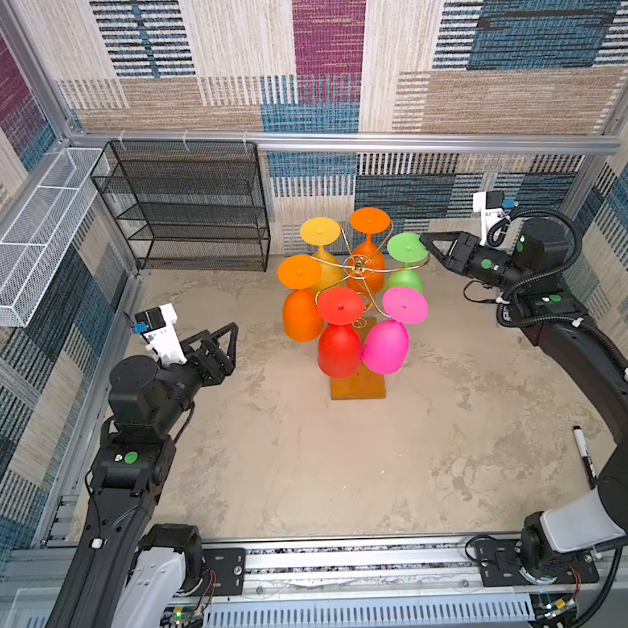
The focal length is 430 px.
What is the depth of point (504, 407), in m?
0.948
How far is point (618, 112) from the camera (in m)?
0.930
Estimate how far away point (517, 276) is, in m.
0.666
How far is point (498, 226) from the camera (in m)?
0.696
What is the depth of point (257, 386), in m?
0.987
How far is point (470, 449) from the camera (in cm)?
89.0
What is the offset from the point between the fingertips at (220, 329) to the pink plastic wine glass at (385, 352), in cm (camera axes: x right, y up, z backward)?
28.5, -4.7, -5.8
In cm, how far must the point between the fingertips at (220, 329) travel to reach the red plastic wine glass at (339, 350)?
20.7
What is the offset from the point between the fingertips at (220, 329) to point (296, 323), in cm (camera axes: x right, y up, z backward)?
12.2, 0.5, -7.8
